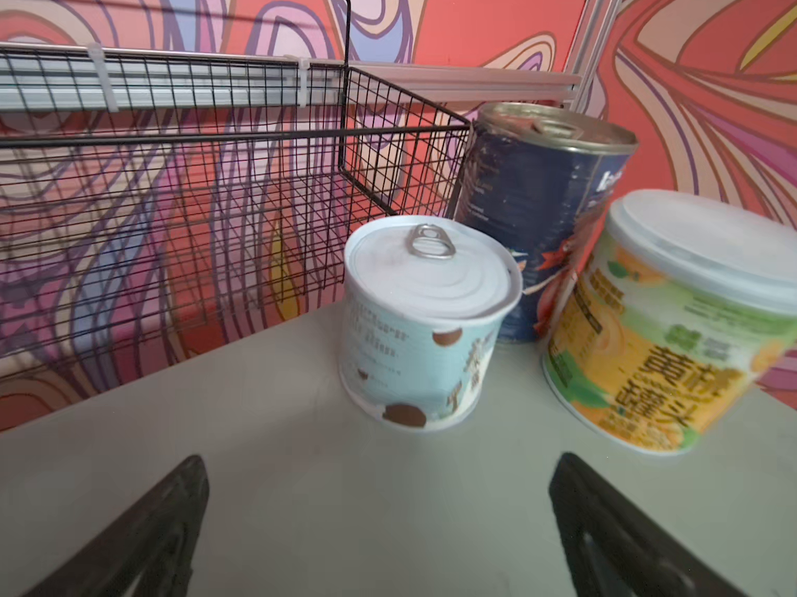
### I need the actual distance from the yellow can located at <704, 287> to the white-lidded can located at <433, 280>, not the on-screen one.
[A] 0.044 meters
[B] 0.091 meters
[B] 0.091 meters

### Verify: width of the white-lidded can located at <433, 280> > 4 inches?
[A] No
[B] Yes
[A] No

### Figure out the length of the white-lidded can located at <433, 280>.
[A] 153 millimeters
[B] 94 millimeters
[B] 94 millimeters

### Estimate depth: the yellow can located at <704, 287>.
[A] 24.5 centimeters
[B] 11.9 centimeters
[B] 11.9 centimeters

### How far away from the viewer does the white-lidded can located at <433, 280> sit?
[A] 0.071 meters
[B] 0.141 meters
[B] 0.141 meters

